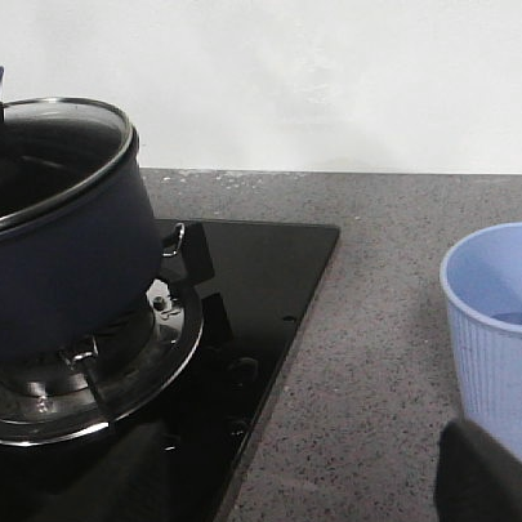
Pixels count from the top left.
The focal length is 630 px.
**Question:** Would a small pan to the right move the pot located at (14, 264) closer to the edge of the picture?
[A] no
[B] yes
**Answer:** [B] yes

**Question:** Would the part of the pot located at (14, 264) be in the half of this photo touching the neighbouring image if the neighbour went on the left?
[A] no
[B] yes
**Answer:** [B] yes

